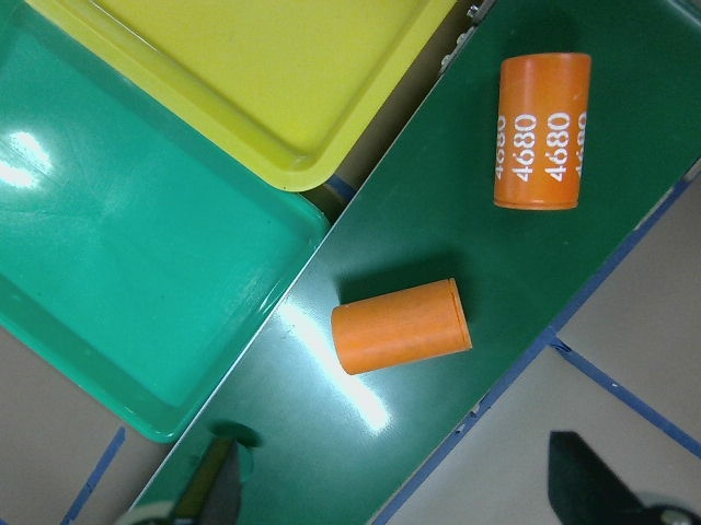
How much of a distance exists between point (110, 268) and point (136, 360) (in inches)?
3.33

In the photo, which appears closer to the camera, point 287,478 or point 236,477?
point 236,477

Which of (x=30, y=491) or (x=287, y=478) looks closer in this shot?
(x=287, y=478)

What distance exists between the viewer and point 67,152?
41.6 cm

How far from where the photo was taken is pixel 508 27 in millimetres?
295

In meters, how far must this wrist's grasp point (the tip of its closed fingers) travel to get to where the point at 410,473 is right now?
0.23

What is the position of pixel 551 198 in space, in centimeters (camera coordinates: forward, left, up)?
(26.9, -10.5, 3.4)

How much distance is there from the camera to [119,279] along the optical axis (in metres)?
0.43

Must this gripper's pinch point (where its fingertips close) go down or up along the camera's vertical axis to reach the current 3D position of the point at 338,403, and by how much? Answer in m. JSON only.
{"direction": "down", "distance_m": 0.042}

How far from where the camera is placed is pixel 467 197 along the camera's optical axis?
319 millimetres

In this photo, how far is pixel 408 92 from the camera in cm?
37.5

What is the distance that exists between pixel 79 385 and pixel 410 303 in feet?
1.02

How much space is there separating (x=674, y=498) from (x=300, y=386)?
1.066 ft

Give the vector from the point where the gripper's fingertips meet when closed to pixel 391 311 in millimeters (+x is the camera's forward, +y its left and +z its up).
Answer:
(144, -11, 29)

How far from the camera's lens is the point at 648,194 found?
0.30 meters

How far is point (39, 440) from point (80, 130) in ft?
0.97

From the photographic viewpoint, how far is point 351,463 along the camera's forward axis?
1.216ft

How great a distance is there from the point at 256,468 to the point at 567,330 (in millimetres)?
261

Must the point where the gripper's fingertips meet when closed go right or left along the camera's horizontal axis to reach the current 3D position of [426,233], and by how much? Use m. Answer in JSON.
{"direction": "right", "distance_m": 0.036}

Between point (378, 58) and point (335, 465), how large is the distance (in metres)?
0.30

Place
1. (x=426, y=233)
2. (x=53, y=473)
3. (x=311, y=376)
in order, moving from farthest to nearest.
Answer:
1. (x=53, y=473)
2. (x=311, y=376)
3. (x=426, y=233)

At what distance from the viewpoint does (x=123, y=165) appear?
0.41 meters

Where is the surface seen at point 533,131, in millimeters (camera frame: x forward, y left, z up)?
(264, -94, 68)

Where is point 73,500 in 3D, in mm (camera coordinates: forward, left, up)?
(494, 272, -232)

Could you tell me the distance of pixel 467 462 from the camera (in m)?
0.43

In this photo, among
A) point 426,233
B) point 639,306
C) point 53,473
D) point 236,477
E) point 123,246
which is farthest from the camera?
point 53,473

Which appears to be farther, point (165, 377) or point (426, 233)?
point (165, 377)
